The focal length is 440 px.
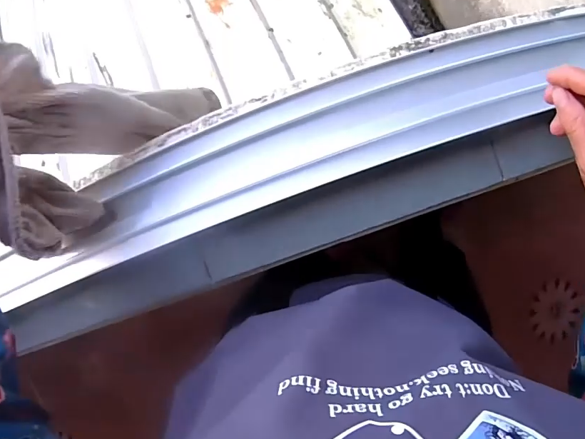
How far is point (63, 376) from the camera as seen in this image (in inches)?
52.28

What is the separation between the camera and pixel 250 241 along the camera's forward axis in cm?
40.2

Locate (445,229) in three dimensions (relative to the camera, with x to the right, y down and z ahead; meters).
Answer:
(0.393, 0.013, 1.081)

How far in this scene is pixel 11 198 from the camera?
0.860ft

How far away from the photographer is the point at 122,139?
1.317 ft

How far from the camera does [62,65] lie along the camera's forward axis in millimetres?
1525

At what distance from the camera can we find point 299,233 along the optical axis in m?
0.398

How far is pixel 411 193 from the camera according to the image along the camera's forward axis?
1.273ft

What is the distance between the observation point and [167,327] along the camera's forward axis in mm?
1282

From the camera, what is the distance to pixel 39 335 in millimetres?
423

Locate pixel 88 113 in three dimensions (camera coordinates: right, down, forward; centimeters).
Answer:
(-17.8, -10.2, 36.1)
